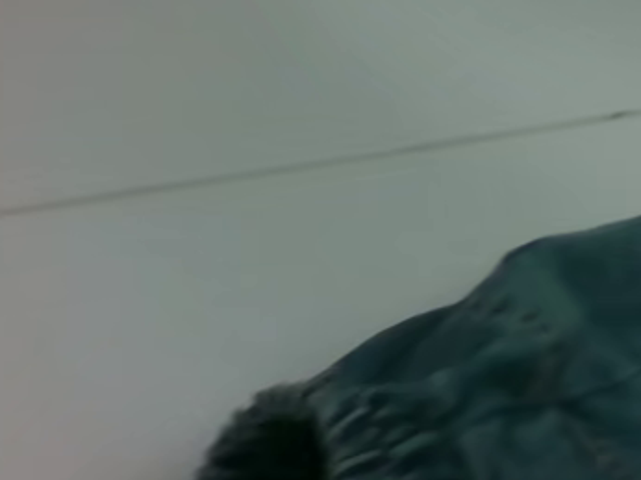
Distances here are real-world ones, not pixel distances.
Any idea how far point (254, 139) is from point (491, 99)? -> 15.6 centimetres
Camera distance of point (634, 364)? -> 39.8 centimetres
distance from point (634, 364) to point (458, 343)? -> 6.9 centimetres
